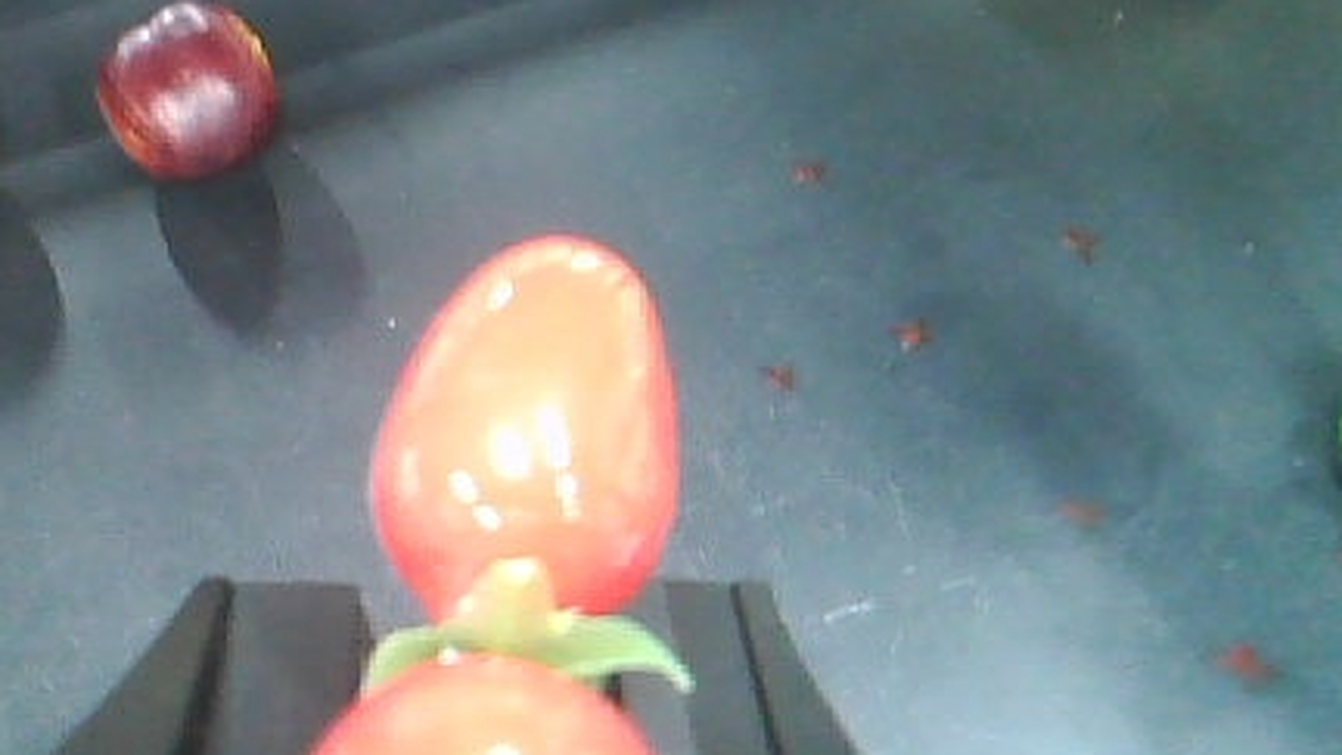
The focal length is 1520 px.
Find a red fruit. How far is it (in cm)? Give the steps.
Pixel: (187, 88)
Endpoints: (108, 125), (268, 57)
Size in the image = √((268 - 108)² + (125 - 57)²) = 174 px
Actual size ≈ 6.1 cm
Depth = focal length × actual size / size in the image = 1520 × 6.1 / 174 = 53.3 cm
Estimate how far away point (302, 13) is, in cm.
62.6
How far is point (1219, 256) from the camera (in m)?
0.53
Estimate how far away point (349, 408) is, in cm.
50.7
